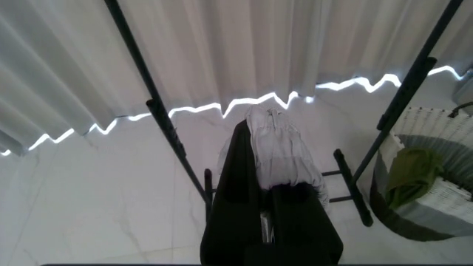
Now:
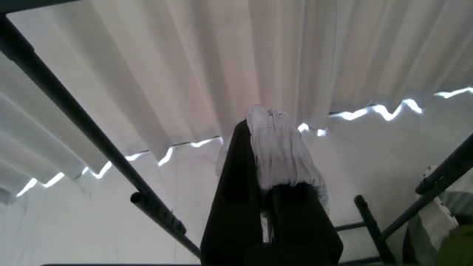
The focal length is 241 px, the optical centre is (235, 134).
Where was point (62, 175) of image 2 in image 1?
[72, 131]
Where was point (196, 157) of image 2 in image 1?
[195, 117]
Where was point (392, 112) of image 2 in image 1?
[373, 84]
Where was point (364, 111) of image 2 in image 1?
[349, 82]
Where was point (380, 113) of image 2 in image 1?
[363, 85]
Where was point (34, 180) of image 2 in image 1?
[45, 136]
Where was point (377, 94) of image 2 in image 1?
[360, 67]
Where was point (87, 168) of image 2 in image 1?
[95, 124]
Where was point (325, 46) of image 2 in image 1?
[313, 15]
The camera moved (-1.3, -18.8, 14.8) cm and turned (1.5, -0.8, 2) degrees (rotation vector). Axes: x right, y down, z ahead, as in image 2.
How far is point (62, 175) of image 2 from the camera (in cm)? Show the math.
In image 1: (72, 131)
Lens distortion: small
Corrected for the turn = (72, 131) rotated by (-1.5, 0.8, -2) degrees = (77, 143)
Shift in y = 143 - 175 = -32 px
Pixels from centre = 143 - 134 = 9 px
Depth = (focal length * move down - pixels from centre * move ahead) / shift = (241 * (-18.8) - 9 * 14.8) / (-32) = (-4530.8 - 133.2) / (-32) = -4664 / (-32) = 145.8 cm
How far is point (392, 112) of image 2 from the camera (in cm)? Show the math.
In image 1: (373, 84)
Lens distortion: small
Corrected for the turn = (373, 84) rotated by (-1.5, 0.8, -2) degrees = (375, 85)
Shift in y = 85 - 112 = -27 px
Pixels from centre = 85 - 134 = -49 px
Depth = (focal length * move down - pixels from centre * move ahead) / shift = (241 * (-18.8) - (-49) * 14.8) / (-27) = (-4530.8 - (-725.2)) / (-27) = -3805.6 / (-27) = 140.9 cm
